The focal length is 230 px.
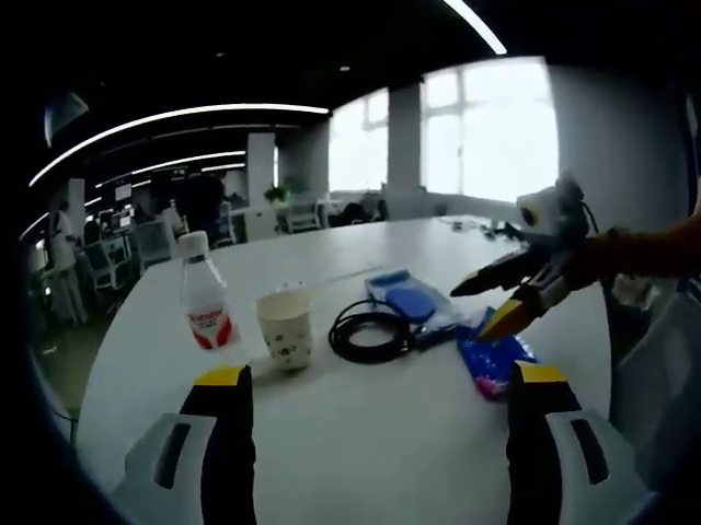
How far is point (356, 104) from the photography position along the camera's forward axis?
3372mm

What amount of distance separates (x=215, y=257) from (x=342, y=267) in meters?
0.51

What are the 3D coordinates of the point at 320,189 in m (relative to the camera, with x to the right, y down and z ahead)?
(-1.165, -1.727, 4.773)

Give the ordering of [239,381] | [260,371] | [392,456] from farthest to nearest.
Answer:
[260,371]
[392,456]
[239,381]

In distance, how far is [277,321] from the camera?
0.22 meters

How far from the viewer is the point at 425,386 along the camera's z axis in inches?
9.15

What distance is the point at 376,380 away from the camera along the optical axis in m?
0.25

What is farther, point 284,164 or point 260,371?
point 284,164

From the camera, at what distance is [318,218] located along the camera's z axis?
133.14 inches

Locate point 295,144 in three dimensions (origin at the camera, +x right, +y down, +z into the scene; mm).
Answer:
(-2057, -3245, 5208)

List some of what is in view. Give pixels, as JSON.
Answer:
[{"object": "coiled black cable", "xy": [367, 331]}]

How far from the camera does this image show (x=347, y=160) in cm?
388.7

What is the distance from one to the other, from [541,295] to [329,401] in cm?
22.5

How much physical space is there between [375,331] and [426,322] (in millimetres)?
83

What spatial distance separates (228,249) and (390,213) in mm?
1075

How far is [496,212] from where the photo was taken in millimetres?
2170

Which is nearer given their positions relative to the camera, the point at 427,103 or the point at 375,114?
the point at 427,103

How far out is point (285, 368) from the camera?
0.25 m
